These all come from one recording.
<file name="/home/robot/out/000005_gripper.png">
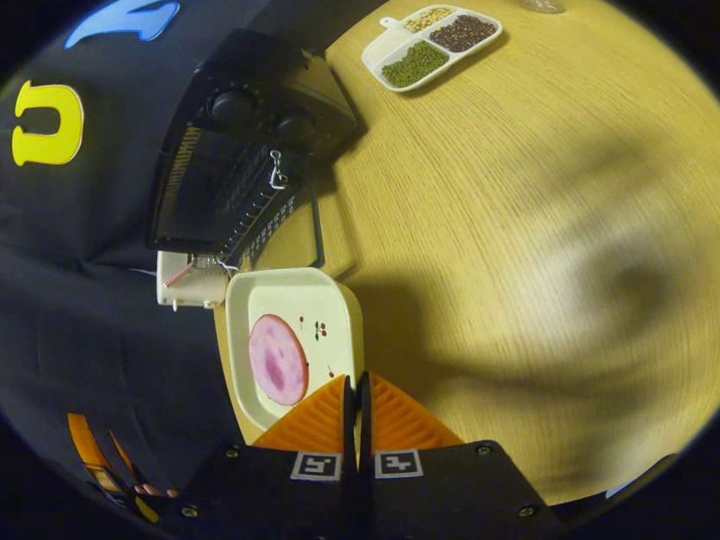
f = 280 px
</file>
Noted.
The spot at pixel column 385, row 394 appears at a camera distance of 11.9 cm.
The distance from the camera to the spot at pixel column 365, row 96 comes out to 26.1 cm.
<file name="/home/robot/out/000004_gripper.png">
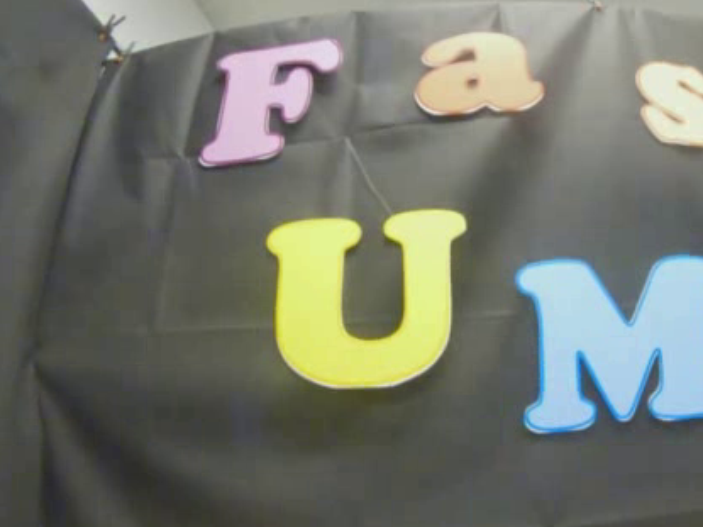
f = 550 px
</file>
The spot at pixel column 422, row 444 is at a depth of 82.3 cm.
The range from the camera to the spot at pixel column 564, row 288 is 85.9 cm.
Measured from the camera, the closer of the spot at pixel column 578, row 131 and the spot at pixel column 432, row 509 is the spot at pixel column 432, row 509.
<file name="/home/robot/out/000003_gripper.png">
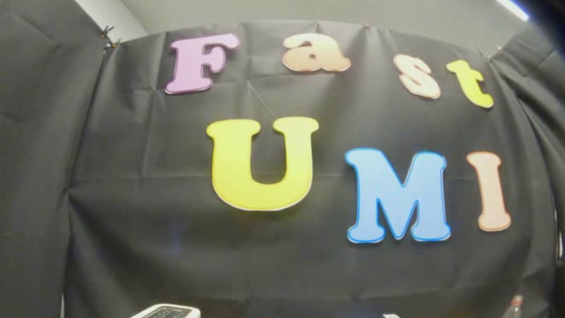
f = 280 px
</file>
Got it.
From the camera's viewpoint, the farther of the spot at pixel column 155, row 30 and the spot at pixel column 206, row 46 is the spot at pixel column 155, row 30.
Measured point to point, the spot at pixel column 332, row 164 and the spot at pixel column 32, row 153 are 94.0 cm apart.
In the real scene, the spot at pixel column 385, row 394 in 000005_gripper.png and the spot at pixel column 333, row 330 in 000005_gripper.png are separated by 5.5 cm, point to point.
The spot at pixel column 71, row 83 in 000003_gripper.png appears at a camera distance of 83.7 cm.
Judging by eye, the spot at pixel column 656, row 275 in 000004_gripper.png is 83.2 cm from the camera.
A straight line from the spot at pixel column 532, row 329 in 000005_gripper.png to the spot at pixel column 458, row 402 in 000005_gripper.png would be 8.4 cm long.
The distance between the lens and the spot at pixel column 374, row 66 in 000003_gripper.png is 101.2 cm.
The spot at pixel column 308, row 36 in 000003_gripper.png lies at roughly 110.7 cm from the camera.
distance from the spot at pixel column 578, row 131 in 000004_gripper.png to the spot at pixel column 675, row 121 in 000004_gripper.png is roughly 21.3 cm
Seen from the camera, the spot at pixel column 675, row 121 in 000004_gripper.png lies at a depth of 92.4 cm.
